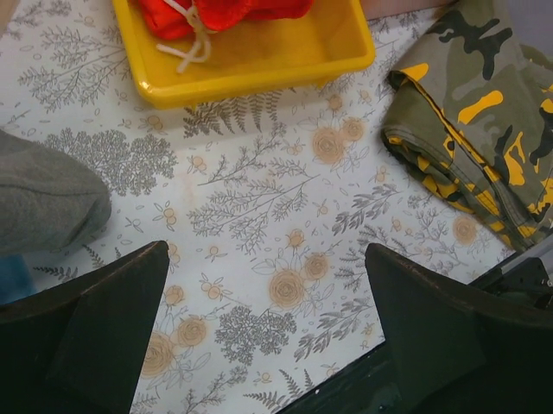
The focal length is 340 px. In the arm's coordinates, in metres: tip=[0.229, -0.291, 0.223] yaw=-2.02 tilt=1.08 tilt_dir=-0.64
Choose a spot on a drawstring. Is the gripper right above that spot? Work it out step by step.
Drawstring: at (202, 42)
Spot straight below the gripper: (199, 260)
Error right in the image ≈ -0.010 m
Error up in the image ≈ 0.230 m
Image right, in the arm's axes = (cos(yaw), sin(yaw)) = (cos(-2.02), sin(-2.02)) = (-0.434, -0.901)
Image up, in the arm's axes = (-sin(yaw), cos(yaw)) = (0.901, -0.434)
Move = error right × image right + error up × image up = -0.010 × (-0.434, -0.901) + 0.230 × (0.901, -0.434) = (0.212, -0.091) m
Goal = tip + move = (0.229, -0.291) + (0.212, -0.091) = (0.441, -0.382) m
Length of the move = √(0.212² + (-0.091)²) = 0.231 m
Lined up (within 0.02 m)? 0.231 ≥ 0.02, so no
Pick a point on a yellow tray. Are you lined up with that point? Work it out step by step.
Yellow tray: at (260, 56)
Spot straight below the gripper: (199, 260)
Error right in the image ≈ 0.057 m
Error up in the image ≈ 0.232 m
Image right, in the arm's axes = (cos(yaw), sin(yaw)) = (cos(-2.02), sin(-2.02)) = (-0.434, -0.901)
Image up, in the arm's axes = (-sin(yaw), cos(yaw)) = (0.901, -0.434)
Move = error right × image right + error up × image up = 0.057 × (-0.434, -0.901) + 0.232 × (0.901, -0.434) = (0.184, -0.152) m
Goal = tip + move = (0.229, -0.291) + (0.184, -0.152) = (0.413, -0.443) m
Length of the move = √(0.184² + (-0.152)²) = 0.239 m
Lined up (within 0.02 m)? 0.239 ≥ 0.02, so no
